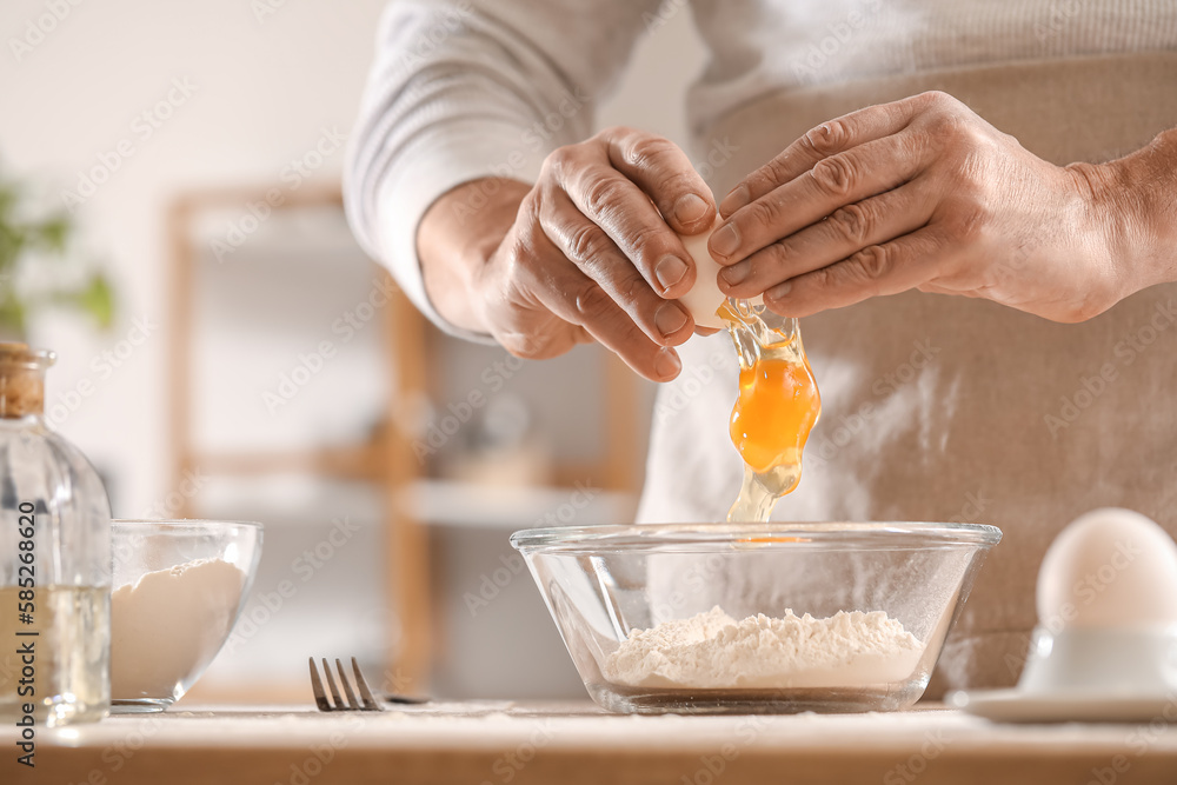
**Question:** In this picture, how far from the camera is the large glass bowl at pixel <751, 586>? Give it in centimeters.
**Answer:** 84.9

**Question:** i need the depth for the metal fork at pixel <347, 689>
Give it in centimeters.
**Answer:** 88.2

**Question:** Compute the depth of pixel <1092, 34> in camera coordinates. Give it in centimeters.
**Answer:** 106.8

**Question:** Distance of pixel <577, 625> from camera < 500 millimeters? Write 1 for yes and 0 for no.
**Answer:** 0

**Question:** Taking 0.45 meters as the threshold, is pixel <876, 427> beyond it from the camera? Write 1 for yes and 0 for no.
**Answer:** 1

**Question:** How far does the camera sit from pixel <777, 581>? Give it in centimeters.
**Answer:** 81.1

